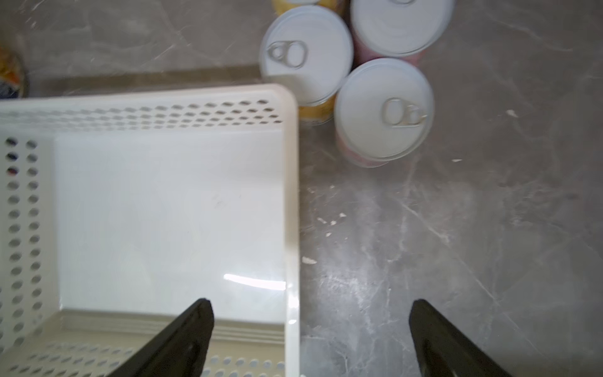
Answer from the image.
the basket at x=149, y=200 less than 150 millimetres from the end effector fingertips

no

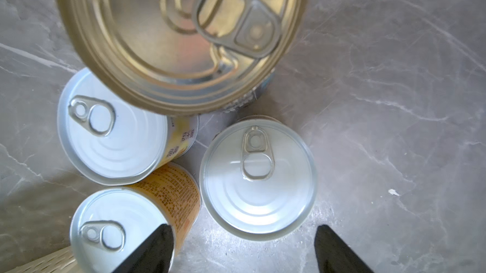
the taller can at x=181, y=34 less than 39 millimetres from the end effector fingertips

no

